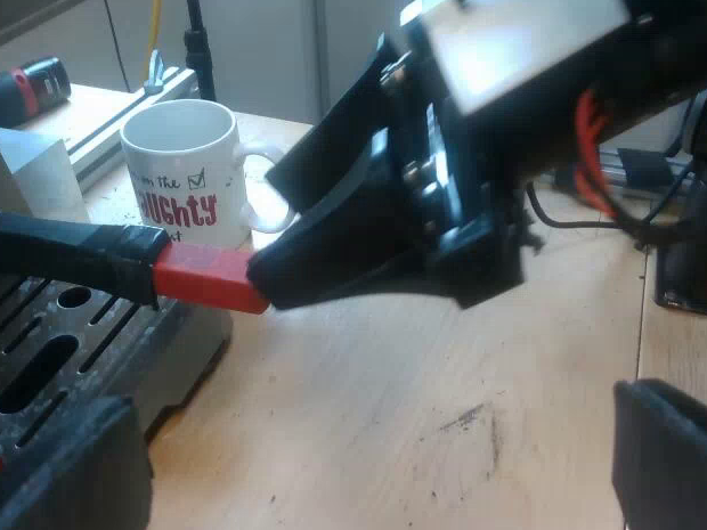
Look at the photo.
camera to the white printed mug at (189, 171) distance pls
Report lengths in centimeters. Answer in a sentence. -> Along the camera's viewing axis, the white printed mug at (189, 171) is 47.4 cm out.
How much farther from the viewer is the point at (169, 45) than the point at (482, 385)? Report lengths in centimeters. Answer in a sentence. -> Relative to the camera, the point at (169, 45) is deeper than the point at (482, 385) by 65.7 cm.
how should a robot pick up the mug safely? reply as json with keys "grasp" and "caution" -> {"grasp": "grip it by the handle or around the body and keep it upright", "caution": "don't squeeze too hard or knock it, it could chip or spill"}
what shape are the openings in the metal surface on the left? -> they're mostly long narrow slots, with a rounded hole and a wider oval one too.
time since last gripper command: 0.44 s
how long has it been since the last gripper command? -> 0.44 s
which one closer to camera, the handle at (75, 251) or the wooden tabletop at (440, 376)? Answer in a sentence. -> Of the wooden tabletop at (440, 376) and the handle at (75, 251), the one nearer the lens is the handle.
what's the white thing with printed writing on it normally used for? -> it's normally used for drinking hot drinks like coffee or tea.
